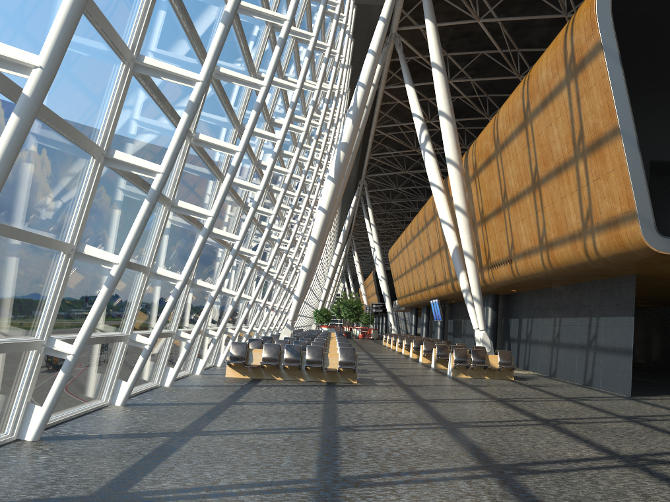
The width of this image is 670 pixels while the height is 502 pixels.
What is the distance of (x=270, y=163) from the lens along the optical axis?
40.0 feet

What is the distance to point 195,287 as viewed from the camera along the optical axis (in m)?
11.9

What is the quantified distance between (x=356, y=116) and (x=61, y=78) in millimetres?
16194

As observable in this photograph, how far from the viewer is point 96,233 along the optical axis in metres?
7.20

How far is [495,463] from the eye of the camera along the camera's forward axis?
6.27m

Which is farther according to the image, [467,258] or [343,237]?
[343,237]

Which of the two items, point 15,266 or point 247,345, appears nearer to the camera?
point 15,266

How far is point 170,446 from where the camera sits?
632 centimetres

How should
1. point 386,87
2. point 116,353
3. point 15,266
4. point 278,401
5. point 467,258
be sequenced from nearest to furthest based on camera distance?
point 15,266
point 116,353
point 278,401
point 467,258
point 386,87

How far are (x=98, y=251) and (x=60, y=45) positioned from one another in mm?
3044

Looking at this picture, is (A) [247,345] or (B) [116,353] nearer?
(B) [116,353]

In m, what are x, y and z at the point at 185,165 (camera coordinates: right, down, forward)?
(-2.47, -1.39, 9.84)

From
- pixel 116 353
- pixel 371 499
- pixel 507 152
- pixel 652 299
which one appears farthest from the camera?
pixel 652 299

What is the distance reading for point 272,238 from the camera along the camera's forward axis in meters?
20.2

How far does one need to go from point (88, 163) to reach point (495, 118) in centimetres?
1410

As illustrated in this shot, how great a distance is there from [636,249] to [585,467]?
633 cm

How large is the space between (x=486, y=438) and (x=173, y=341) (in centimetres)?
679

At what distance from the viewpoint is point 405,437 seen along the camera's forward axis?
7.54 m

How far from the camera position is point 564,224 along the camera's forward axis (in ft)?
46.2

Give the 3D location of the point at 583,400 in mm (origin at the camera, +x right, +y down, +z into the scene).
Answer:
(5562, 3338, 12714)

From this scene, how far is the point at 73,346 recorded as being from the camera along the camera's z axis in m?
6.41

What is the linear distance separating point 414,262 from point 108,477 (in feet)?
110

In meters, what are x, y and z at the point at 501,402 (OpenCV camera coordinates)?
(3.41, 3.10, 11.66)
